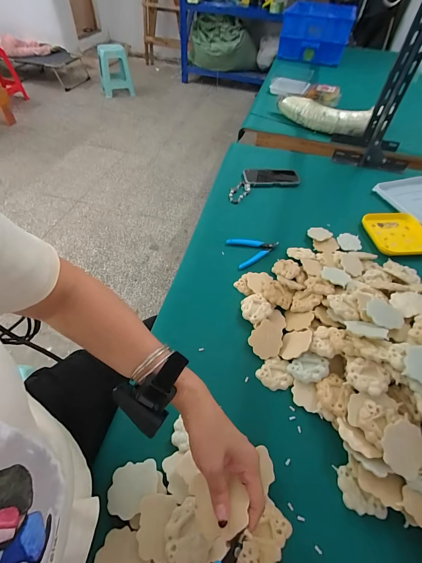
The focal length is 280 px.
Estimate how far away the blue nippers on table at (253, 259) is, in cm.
67.7
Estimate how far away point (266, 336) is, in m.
0.51
